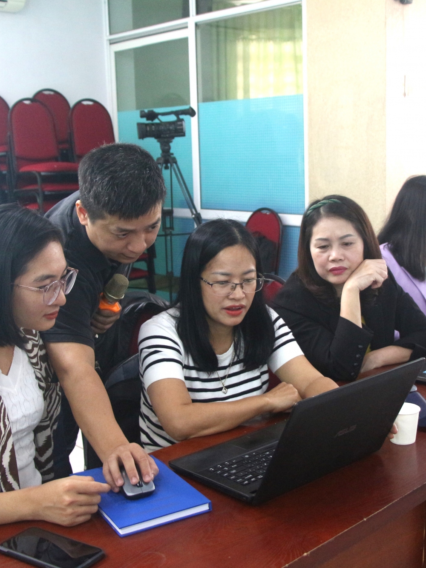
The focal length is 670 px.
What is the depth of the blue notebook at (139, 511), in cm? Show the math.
Endpoints: (76, 473), (210, 509)
Physical size ≈ 23.0 cm
Size in pixels = √((210 - 76)² + (509 - 473)²) = 139 px
Depth = focal length · physical size / size in pixels = 670 · 23.0 / 139 = 110.9 cm
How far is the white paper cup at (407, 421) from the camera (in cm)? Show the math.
Endpoints: (410, 402), (402, 445)
Physical size ≈ 8.8 cm
Size in pixels = √((410 - 402)² + (445 - 402)²) = 44 px
Depth = focal length · physical size / size in pixels = 670 · 8.8 / 44 = 134.0 cm
